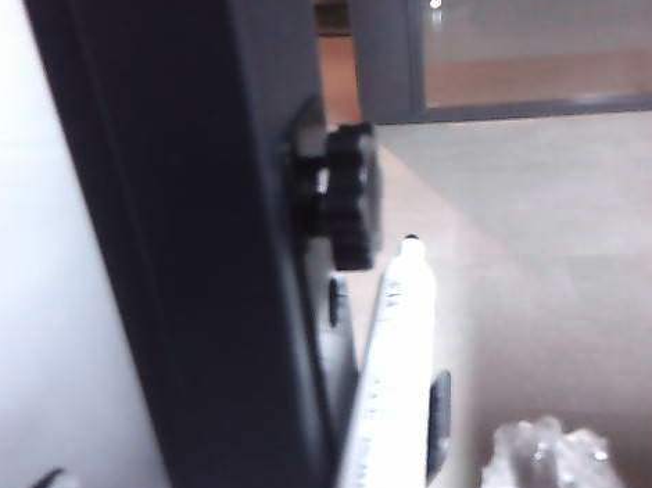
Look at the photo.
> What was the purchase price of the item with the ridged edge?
The photo cannot show that.
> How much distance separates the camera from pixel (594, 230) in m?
1.87
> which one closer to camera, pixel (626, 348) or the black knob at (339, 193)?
black knob at (339, 193)
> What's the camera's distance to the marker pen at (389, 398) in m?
0.12
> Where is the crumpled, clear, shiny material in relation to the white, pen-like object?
The crumpled, clear, shiny material is to the right of the white, pen-like object.
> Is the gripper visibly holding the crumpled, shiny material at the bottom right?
No, it is not visibly held.
